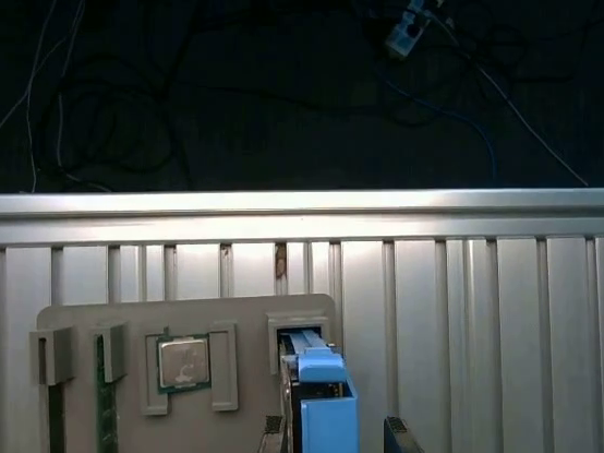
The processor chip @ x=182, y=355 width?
3.3cm

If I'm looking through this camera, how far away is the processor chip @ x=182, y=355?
29.2cm

